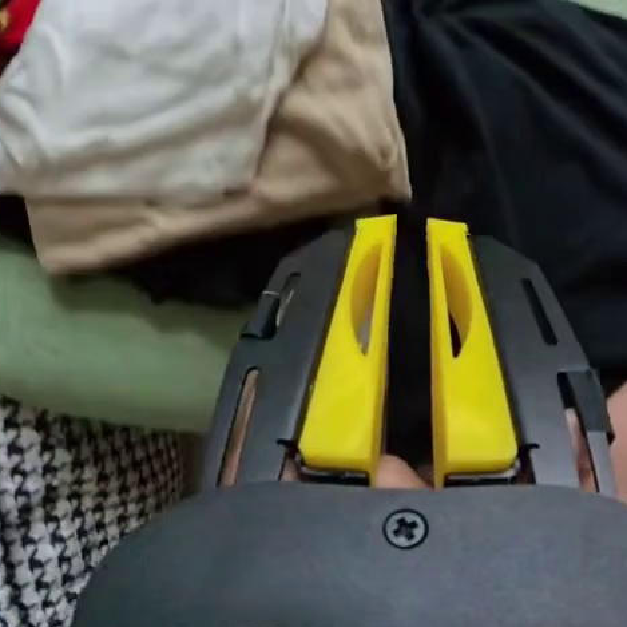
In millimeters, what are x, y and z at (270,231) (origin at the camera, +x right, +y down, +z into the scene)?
(-29, -52, 240)

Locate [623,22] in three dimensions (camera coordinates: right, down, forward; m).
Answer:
(0.318, -0.309, 0.220)

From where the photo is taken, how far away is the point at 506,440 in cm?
6.4

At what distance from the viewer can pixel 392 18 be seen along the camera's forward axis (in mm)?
217

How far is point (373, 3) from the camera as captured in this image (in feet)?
0.60

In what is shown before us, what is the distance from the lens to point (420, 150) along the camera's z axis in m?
0.24

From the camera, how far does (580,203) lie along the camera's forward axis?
23.4 centimetres

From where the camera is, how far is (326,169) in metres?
0.21

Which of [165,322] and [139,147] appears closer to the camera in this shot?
[139,147]

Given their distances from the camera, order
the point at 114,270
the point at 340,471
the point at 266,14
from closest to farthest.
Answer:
the point at 340,471 < the point at 266,14 < the point at 114,270

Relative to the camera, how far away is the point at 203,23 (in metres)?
0.19

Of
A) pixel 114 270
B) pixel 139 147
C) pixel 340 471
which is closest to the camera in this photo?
pixel 340 471

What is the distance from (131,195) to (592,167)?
0.35 meters

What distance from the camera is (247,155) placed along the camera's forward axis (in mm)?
202

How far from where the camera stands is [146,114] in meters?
0.21

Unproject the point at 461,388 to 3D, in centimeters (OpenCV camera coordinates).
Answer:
(3.0, 1.6, 7.4)

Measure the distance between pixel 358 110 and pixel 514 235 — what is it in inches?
5.72

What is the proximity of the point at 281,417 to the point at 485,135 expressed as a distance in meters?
0.26

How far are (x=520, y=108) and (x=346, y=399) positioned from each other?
286 mm

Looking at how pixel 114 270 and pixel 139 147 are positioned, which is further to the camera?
pixel 114 270

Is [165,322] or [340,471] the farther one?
[165,322]

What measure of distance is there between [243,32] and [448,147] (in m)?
0.17

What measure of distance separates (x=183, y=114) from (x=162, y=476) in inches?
22.28
